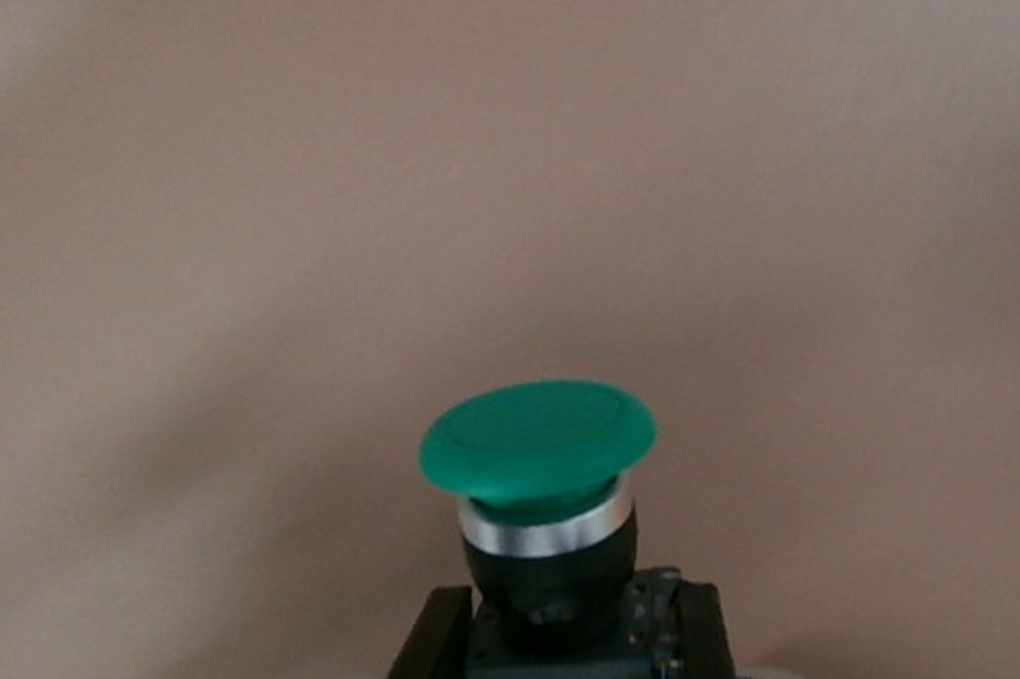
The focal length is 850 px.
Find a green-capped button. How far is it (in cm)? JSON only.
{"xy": [538, 450], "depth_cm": 14.3}
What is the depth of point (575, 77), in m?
0.351
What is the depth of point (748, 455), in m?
0.367
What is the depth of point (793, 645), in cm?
37.8
